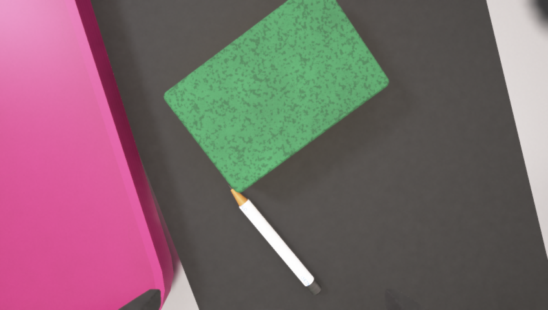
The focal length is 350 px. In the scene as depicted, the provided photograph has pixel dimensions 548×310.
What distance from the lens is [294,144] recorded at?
0.660ft

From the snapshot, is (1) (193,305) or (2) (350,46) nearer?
(2) (350,46)

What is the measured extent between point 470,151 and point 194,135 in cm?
18.3

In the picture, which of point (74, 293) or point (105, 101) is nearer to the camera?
point (105, 101)

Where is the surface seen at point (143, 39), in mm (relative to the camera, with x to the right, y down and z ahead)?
(-82, -72, 222)

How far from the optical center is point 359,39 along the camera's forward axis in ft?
0.641

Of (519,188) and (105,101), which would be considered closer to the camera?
(105,101)

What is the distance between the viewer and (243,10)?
0.222 metres

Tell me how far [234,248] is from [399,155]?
0.421 ft

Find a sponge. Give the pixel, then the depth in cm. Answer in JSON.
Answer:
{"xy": [276, 88], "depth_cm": 19.7}

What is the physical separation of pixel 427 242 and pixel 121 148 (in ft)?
0.689

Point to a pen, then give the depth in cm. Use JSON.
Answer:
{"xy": [276, 243], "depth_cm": 23.3}

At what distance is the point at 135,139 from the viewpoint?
229mm

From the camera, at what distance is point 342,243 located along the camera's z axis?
243 millimetres

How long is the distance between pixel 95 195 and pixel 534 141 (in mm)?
297

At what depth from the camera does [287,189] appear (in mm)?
237

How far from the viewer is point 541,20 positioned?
23.1 centimetres

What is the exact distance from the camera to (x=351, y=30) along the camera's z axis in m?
0.195

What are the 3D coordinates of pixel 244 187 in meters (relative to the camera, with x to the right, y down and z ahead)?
(-0.017, 0.019, 0.203)
